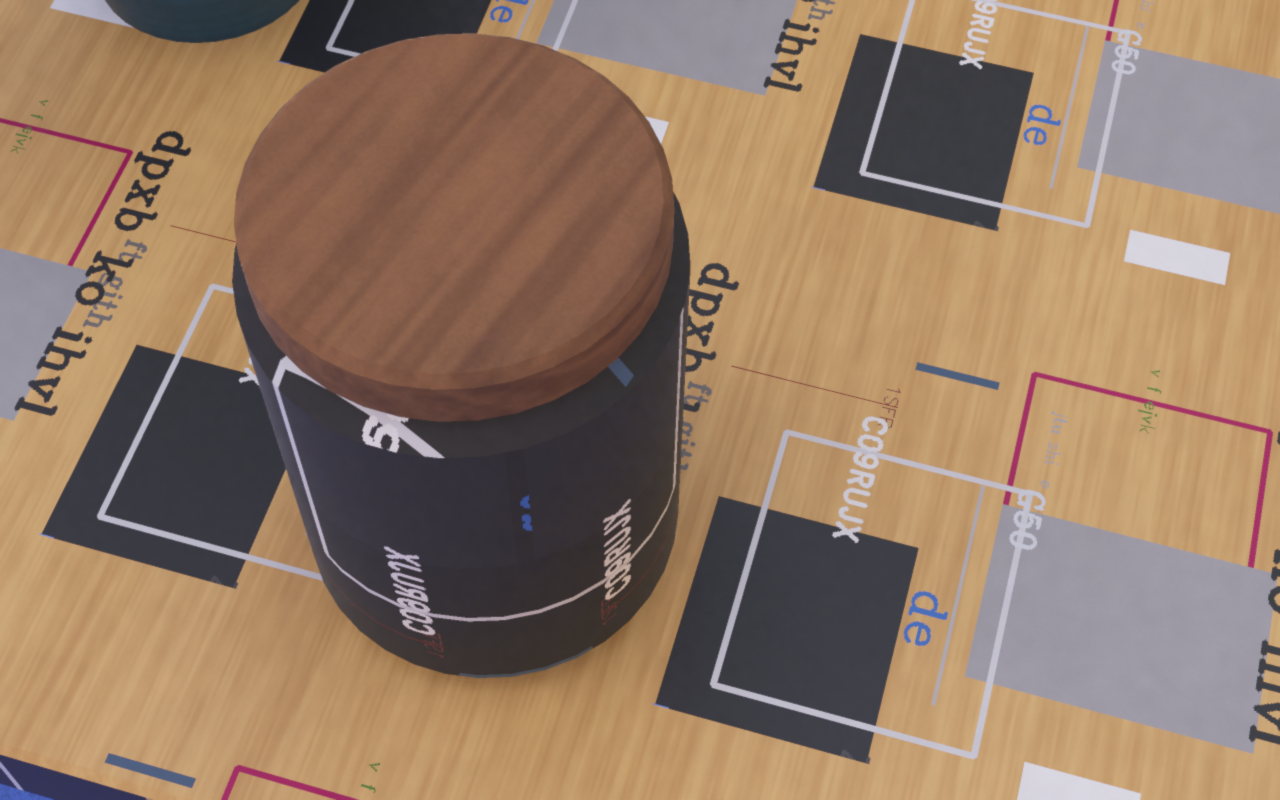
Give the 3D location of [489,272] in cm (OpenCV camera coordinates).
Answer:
(-2.7, -2.3, 34.0)

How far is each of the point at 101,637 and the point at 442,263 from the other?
0.515 ft

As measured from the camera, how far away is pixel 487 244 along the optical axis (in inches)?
13.49

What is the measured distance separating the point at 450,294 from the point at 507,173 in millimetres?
28

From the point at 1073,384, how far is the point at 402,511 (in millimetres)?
193

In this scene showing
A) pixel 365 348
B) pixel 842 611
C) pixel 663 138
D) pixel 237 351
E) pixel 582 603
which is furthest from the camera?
pixel 663 138

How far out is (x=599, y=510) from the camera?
0.380 metres

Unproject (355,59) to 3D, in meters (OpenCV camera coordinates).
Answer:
(-0.054, -0.064, 0.364)

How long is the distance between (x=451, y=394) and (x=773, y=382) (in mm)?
161

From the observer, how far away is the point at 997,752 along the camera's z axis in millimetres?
430

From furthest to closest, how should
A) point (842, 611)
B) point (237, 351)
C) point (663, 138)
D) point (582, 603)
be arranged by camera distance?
point (663, 138), point (237, 351), point (842, 611), point (582, 603)

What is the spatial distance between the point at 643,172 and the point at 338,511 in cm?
9.2

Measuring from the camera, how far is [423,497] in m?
0.358

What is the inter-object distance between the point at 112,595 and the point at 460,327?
0.158 meters

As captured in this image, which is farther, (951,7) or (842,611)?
(951,7)

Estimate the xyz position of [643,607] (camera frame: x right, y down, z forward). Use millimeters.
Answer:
(1, 48, 447)

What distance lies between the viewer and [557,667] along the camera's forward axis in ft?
1.442

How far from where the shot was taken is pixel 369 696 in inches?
17.16

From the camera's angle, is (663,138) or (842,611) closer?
(842,611)

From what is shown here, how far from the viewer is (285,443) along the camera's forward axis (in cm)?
37.7

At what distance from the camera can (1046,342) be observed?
485mm

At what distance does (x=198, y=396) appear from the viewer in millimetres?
476

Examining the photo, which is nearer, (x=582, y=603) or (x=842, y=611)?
(x=582, y=603)
